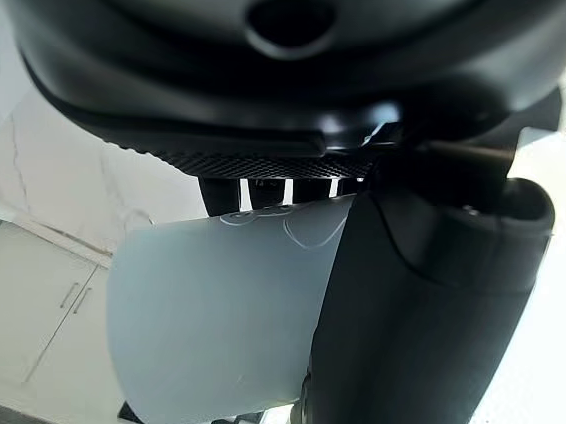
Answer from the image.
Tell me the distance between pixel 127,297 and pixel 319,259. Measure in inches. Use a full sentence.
The vector from pixel 127,297 to pixel 319,259 has a length of 2.3 inches.
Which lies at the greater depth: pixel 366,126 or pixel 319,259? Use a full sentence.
Between pixel 366,126 and pixel 319,259, the more distant from the lens is pixel 319,259.
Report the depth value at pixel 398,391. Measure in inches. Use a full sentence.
From the lens, pixel 398,391 is about 2.7 inches away.
